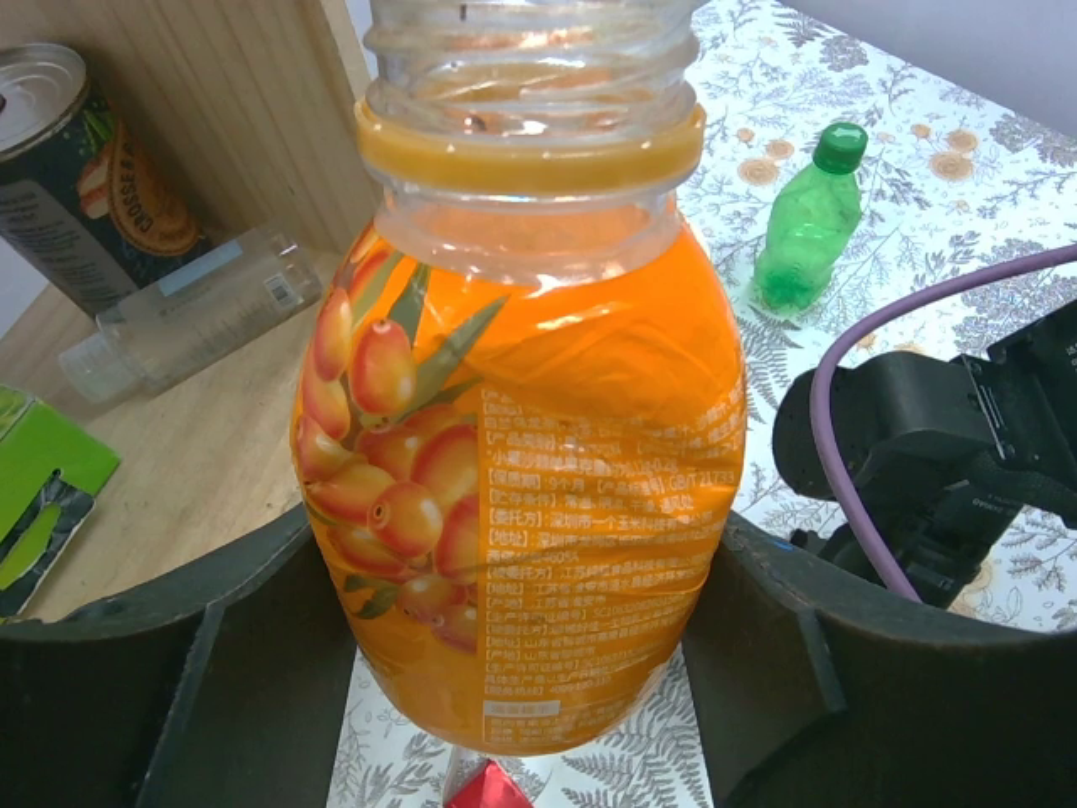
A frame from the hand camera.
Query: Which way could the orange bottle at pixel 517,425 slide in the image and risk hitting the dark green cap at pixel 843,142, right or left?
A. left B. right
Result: B
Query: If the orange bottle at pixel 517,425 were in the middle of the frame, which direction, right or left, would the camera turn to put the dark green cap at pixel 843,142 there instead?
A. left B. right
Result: B
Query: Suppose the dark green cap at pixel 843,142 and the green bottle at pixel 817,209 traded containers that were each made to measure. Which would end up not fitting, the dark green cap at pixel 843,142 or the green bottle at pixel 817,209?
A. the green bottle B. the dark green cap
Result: A
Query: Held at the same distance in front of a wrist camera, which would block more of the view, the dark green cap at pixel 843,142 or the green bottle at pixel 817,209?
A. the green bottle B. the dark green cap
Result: A
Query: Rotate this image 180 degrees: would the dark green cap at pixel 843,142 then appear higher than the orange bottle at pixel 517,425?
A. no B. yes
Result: A
